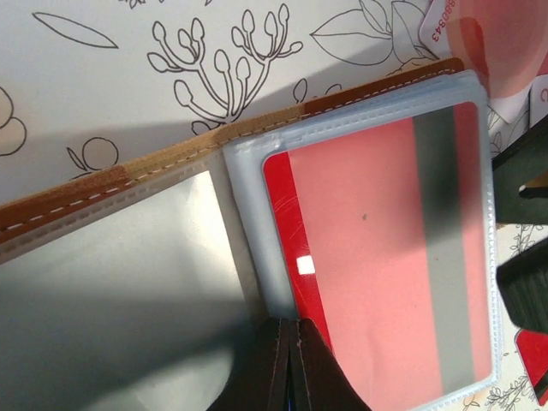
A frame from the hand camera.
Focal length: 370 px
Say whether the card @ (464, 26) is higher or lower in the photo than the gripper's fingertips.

higher

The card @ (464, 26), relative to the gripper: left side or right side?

right

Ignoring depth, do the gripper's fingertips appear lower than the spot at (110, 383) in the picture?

no

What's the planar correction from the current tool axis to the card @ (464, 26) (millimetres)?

right 52 mm and up 73 mm

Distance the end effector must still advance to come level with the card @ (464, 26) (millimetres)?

approximately 53 mm

